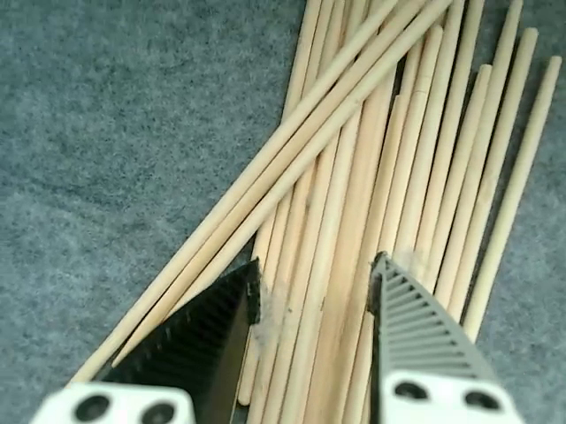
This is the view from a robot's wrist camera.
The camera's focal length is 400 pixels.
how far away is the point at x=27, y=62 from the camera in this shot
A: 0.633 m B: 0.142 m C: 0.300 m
B

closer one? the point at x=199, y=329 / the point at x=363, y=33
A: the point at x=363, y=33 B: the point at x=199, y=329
B

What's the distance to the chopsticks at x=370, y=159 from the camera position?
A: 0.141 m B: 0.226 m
A

